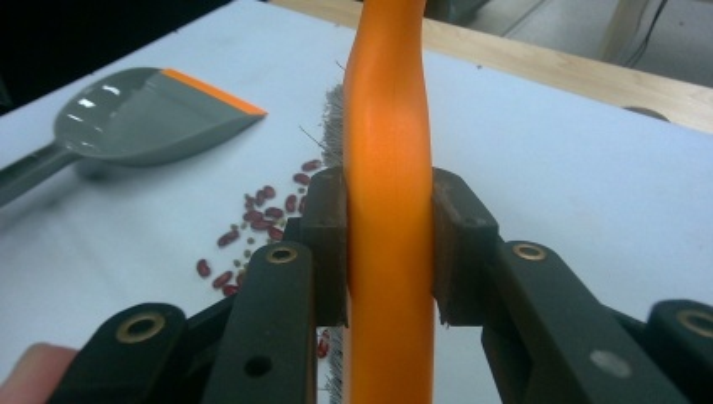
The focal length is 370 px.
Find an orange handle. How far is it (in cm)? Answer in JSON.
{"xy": [387, 138], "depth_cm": 7.7}
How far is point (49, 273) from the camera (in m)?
0.270
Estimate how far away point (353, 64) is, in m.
0.082
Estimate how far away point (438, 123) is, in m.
0.327
